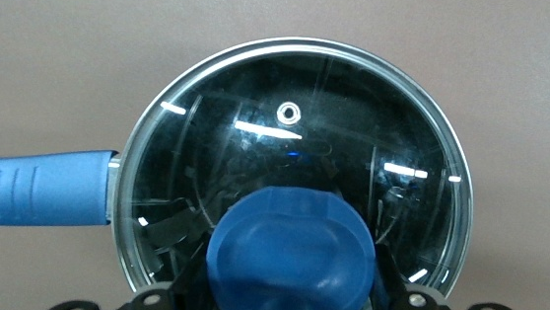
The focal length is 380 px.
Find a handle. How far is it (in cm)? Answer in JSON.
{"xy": [49, 190], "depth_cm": 17.4}
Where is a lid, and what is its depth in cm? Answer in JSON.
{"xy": [288, 112], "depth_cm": 18.2}
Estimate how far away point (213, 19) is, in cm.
25.5
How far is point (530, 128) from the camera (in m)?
0.275
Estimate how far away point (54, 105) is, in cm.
25.6
